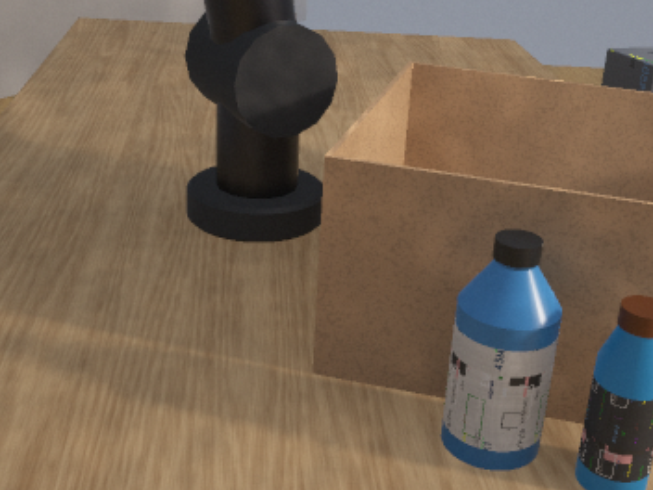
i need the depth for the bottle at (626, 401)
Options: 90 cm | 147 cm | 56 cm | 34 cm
56 cm
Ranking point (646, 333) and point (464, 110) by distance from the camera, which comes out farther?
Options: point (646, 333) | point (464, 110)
point (464, 110)
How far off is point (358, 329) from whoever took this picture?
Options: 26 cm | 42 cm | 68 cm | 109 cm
68 cm
